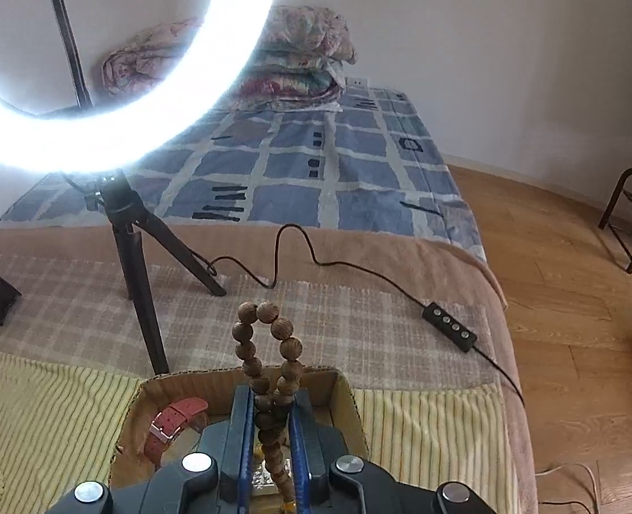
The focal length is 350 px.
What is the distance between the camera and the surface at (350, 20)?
roughly 118.2 cm
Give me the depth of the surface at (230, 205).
roughly 57.2 cm
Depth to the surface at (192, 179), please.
roughly 64.4 cm
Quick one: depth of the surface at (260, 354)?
roughly 33.9 cm
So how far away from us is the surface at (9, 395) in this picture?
roughly 25.5 cm
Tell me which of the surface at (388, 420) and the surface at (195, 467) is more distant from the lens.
the surface at (388, 420)
